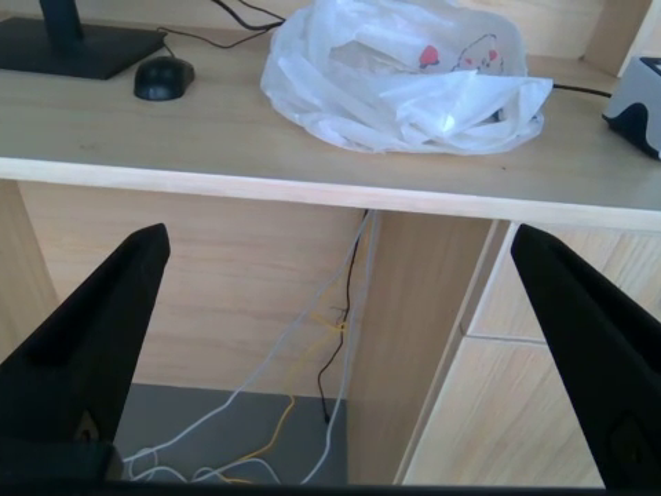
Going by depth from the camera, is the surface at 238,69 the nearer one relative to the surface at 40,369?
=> No
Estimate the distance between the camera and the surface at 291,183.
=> 33.9 cm
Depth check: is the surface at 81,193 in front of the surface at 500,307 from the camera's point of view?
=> No
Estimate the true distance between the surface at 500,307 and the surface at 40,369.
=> 39.9 cm
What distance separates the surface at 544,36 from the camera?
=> 75.9 cm
